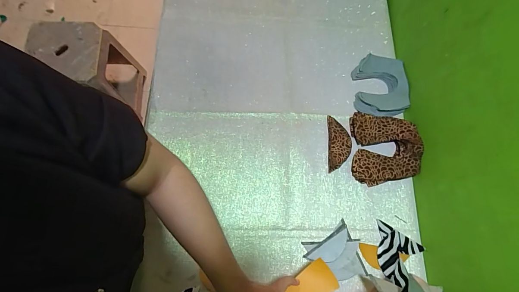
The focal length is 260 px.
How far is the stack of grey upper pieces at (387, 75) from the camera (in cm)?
63.4
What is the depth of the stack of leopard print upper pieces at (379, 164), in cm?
58.5
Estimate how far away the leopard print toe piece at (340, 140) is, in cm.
59.4
